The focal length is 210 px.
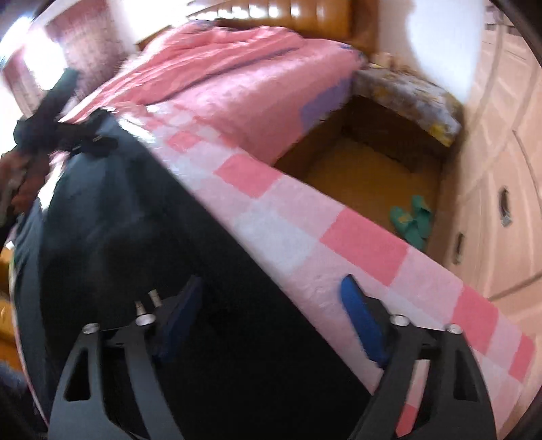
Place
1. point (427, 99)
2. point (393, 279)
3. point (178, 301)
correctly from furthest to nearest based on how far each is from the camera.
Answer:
point (427, 99), point (393, 279), point (178, 301)

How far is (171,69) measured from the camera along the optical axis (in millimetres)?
610

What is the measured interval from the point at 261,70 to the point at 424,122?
29.37 inches

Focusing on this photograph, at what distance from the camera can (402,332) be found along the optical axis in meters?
0.063

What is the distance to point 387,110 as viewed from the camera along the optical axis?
31.29 inches

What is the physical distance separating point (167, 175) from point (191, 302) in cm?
14.1

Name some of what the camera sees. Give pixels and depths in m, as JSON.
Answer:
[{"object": "checked sheet", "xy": [339, 237], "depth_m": 0.134}, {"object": "pants", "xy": [136, 237], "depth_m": 0.150}]

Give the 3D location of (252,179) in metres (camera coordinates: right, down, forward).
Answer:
(-0.017, -0.036, 0.169)

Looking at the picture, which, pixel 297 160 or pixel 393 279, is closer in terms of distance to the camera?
pixel 393 279

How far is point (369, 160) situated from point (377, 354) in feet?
3.716

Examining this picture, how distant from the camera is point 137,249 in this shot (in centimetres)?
14.5

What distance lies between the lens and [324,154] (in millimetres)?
1036

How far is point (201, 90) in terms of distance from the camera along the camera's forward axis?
1.850 ft

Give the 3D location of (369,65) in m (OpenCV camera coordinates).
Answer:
(0.518, -0.857, 0.793)

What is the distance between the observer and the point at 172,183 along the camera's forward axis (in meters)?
0.177

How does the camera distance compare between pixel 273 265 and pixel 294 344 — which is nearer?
pixel 294 344

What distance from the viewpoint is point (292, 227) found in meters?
0.143

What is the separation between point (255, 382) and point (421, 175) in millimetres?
1237
